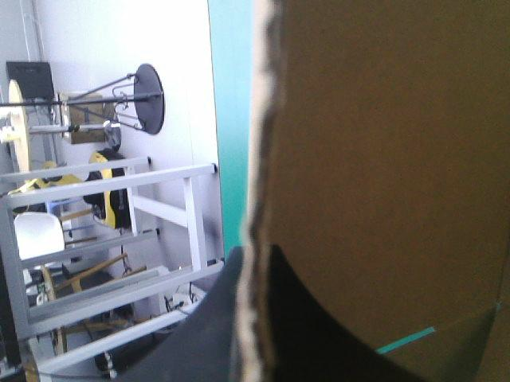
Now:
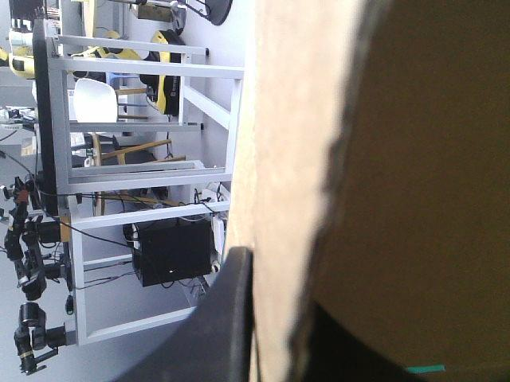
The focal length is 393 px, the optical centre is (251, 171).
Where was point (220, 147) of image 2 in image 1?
[181, 247]
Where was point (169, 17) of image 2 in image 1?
[103, 137]
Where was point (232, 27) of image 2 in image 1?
[169, 133]
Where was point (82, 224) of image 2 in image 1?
[50, 365]
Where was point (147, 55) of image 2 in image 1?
[87, 176]
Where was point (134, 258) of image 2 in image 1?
out of view
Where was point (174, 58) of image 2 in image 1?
[116, 173]
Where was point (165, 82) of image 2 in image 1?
[111, 197]
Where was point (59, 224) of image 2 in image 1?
[24, 374]
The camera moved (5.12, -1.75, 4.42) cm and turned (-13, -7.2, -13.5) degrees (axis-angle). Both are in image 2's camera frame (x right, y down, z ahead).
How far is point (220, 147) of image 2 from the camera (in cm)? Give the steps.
In image 1: (181, 247)
Lens distortion: small
With the camera's turn undone = (181, 247) rotated by (13, 7.2, 13.5) degrees = (227, 145)
Disparity in x = 227 − 220 = 7 px, too small to triangulate
Depth by eye ≈ 311.8 cm
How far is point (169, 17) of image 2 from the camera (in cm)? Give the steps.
In image 1: (103, 137)
Lens distortion: small
With the camera's turn undone = (103, 137) rotated by (13, 7.2, 13.5) degrees = (173, 18)
Disparity in x = 173 − 169 = 4 px, too small to triangulate
Depth by eye ≈ 392.0 cm
